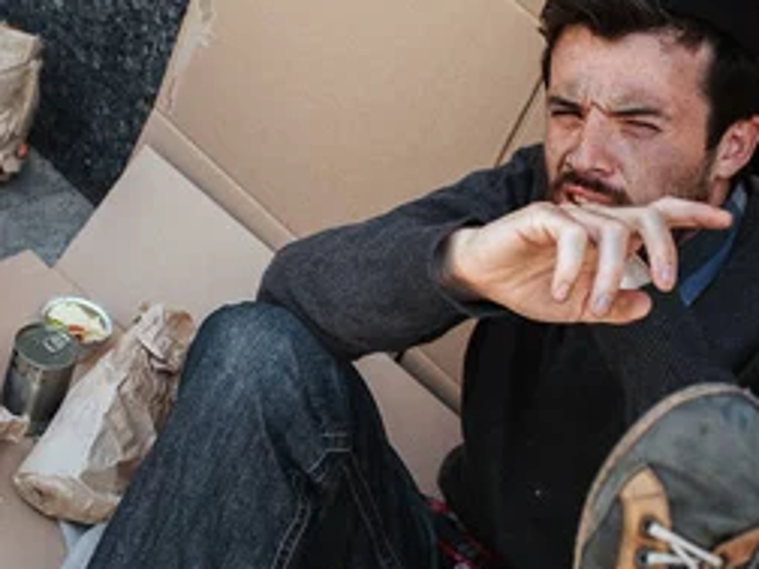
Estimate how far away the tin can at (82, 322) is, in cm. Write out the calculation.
Edge pixels: (49, 299), (110, 336)
Physical size ≈ 12.8 cm
Apparent size = √((110 - 49)² + (336 - 299)²) = 71 px
Focal length ≈ 1560 px
Depth = focal length × physical size / apparent size = 1560 × 12.8 / 71 = 281.2 cm
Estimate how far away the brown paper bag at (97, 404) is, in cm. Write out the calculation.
Edge pixels: (170, 307), (46, 517)
Physical size ≈ 39.6 cm
Apparent size = √((170 - 46)² + (517 - 307)²) = 244 px
Depth = focal length × physical size / apparent size = 1560 × 39.6 / 244 = 253.2 cm
